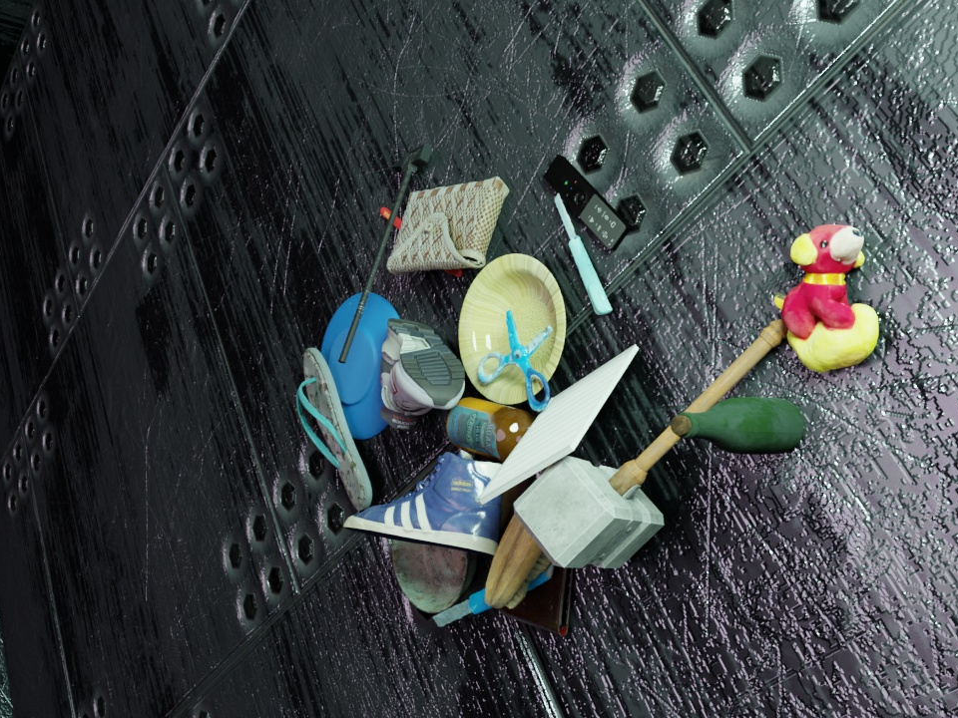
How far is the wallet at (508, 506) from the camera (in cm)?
114.5
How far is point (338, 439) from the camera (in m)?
1.36
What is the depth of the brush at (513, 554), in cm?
106.4
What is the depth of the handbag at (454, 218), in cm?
122.3
